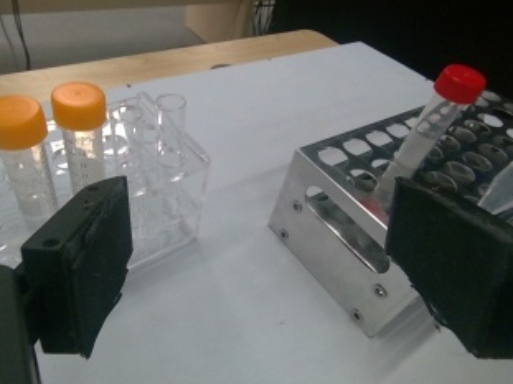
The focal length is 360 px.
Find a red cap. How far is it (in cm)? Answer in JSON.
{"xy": [459, 86], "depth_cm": 17.8}
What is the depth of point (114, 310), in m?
0.21
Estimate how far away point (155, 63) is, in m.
0.47
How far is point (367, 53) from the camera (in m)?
0.54
